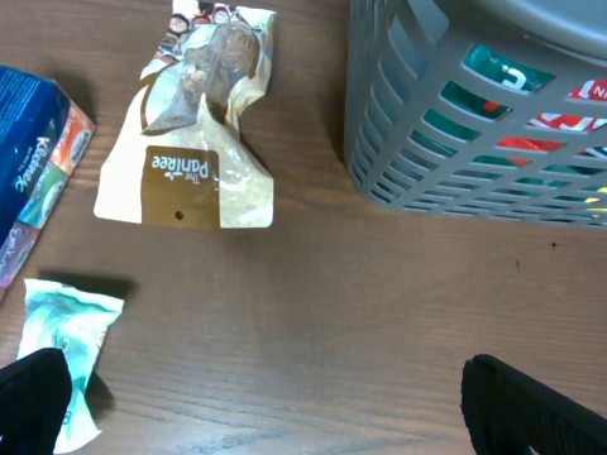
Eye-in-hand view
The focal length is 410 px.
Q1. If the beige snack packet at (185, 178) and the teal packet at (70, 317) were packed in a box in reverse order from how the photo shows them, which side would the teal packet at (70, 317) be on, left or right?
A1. right

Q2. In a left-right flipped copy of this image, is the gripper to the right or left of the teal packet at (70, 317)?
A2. left

